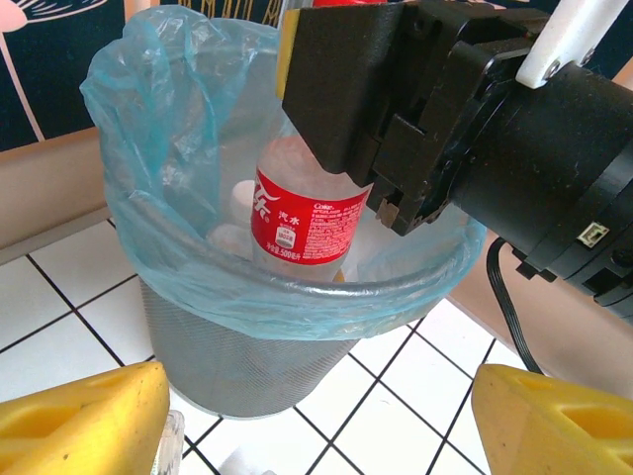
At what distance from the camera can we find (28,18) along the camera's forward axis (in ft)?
1.145

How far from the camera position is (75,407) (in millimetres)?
70

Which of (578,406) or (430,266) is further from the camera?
(430,266)

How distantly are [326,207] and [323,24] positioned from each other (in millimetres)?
77

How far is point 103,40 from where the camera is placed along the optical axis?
0.411m

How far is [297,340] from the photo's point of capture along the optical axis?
0.244 m

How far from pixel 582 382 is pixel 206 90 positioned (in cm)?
66.7

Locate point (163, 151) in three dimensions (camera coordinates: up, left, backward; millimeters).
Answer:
(68, 117, -302)

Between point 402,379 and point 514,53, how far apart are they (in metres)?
0.454

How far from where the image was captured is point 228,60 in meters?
0.321

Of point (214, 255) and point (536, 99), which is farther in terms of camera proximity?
point (214, 255)

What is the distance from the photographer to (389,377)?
0.487 metres

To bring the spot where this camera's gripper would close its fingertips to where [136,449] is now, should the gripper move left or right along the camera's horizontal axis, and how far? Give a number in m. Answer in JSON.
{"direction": "left", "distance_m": 0.038}

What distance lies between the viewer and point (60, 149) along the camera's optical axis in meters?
0.452

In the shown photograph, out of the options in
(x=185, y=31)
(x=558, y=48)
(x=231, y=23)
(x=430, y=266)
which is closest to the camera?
(x=558, y=48)

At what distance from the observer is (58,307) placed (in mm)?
427

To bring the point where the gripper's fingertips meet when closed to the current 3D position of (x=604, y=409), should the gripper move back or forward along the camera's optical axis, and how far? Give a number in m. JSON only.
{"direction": "back", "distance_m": 0.024}

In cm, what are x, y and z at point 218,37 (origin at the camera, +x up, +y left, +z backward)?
(16.1, 7.7, -31.0)

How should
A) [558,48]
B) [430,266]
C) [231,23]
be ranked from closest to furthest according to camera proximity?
[558,48]
[430,266]
[231,23]

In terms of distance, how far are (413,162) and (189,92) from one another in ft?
0.834

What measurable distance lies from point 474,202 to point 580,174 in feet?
0.103

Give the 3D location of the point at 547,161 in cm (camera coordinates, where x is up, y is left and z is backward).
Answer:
(2.2, -6.6, -10.9)

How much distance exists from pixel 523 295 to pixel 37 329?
25.11 inches

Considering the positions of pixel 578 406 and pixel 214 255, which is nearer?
pixel 578 406

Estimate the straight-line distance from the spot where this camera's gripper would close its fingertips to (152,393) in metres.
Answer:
0.038

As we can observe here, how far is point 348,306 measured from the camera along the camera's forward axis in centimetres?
19.7

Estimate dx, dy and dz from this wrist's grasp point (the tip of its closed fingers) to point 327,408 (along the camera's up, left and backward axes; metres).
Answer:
(-0.155, -0.014, -0.345)
